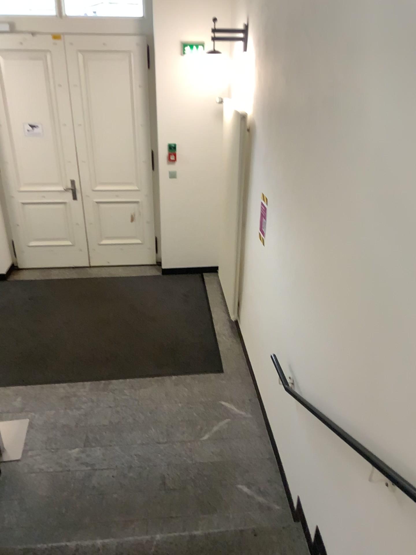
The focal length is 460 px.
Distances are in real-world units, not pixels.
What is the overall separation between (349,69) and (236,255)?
9.03 feet

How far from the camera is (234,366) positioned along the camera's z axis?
13.9ft

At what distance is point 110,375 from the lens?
414 centimetres

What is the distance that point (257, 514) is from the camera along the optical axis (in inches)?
114

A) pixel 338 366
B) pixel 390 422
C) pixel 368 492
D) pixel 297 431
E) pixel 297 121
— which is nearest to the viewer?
pixel 390 422

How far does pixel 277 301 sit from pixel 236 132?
5.73ft

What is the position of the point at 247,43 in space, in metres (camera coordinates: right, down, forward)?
(0.36, -2.05, 4.15)

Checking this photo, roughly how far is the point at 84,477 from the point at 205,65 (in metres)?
3.42

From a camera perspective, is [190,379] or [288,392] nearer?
[288,392]

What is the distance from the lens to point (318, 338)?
2.40 m

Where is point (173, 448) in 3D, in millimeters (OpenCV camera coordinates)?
(-248, 1304, 3391)

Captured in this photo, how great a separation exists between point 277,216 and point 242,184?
110cm

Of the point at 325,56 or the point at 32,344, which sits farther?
the point at 32,344

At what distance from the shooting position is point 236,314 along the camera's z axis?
4867mm

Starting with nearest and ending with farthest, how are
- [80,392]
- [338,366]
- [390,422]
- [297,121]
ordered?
[390,422]
[338,366]
[297,121]
[80,392]

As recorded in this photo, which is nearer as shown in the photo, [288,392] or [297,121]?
[297,121]

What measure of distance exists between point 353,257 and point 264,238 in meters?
1.68

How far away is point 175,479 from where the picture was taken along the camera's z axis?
3.15 metres

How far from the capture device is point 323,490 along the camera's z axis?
2.38 metres

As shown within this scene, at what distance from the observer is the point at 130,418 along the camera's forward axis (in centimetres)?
367

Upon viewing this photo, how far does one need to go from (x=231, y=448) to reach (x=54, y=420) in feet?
4.64

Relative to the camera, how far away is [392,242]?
157 centimetres

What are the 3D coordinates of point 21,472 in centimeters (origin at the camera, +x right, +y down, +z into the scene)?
(-129, 139, 320)
